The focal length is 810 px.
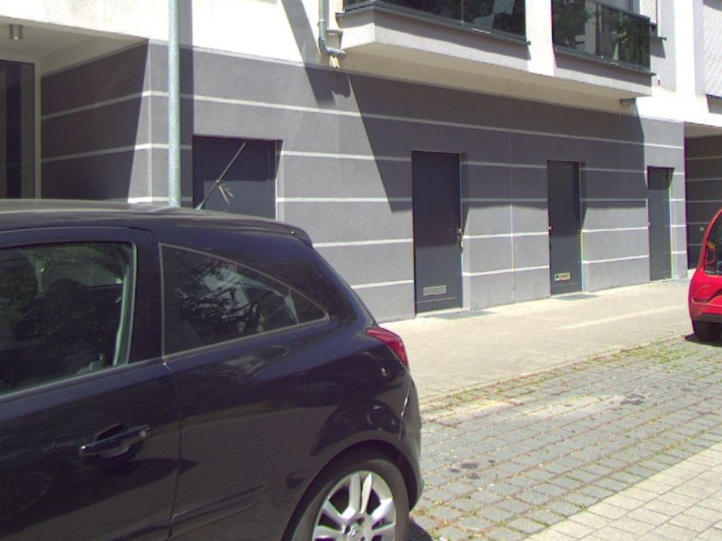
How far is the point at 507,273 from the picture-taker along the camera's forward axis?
1212 cm

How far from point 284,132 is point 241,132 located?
24.3 inches

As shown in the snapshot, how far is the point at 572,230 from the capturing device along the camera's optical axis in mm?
13710

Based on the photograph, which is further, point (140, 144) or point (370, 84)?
point (370, 84)

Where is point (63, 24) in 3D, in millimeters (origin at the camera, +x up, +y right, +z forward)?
(2180, -2749, 7065)

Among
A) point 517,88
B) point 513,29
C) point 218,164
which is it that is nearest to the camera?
point 218,164

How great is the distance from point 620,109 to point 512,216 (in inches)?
151

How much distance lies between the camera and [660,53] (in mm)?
15784

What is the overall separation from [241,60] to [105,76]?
4.81 ft

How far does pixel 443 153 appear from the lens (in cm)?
1121

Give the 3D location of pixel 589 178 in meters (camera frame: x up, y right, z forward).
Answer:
(1.49, 3.77, 13.85)

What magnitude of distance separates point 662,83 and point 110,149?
37.6ft

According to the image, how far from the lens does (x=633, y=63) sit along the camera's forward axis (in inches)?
539

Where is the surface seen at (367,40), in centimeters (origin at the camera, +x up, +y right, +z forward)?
(257, 7, 922)

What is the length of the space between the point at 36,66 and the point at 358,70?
3917 mm

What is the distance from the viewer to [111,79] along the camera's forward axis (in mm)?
8229

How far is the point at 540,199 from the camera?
12.8 meters

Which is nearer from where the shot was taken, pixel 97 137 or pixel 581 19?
pixel 97 137

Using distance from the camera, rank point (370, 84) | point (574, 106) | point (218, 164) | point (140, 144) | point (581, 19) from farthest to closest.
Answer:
1. point (581, 19)
2. point (574, 106)
3. point (370, 84)
4. point (218, 164)
5. point (140, 144)

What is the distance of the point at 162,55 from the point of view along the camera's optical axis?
25.3 feet

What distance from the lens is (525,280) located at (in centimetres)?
1244

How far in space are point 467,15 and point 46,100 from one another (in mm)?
5451

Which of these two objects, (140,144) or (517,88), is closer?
(140,144)
